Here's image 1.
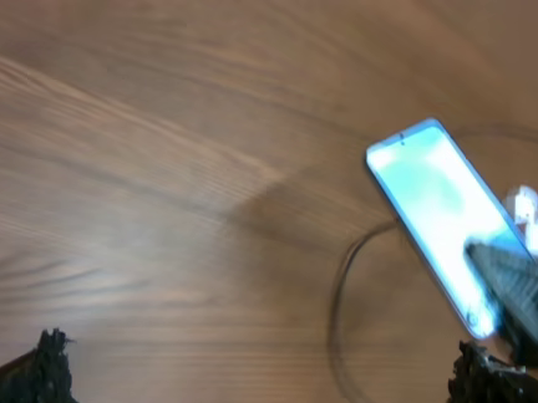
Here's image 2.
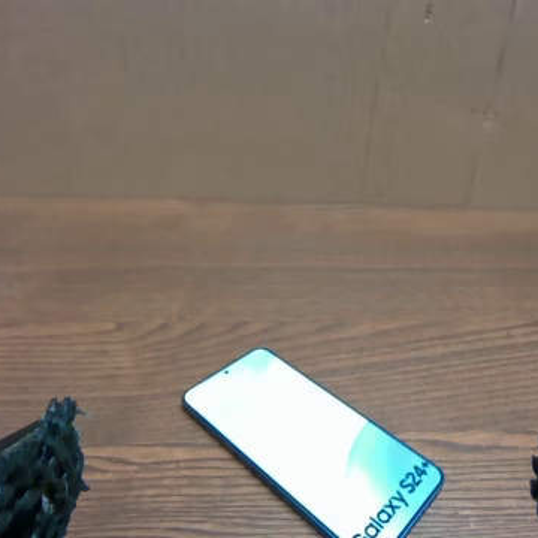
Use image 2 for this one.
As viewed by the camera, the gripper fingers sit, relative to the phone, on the left.
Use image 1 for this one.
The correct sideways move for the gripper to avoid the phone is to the left.
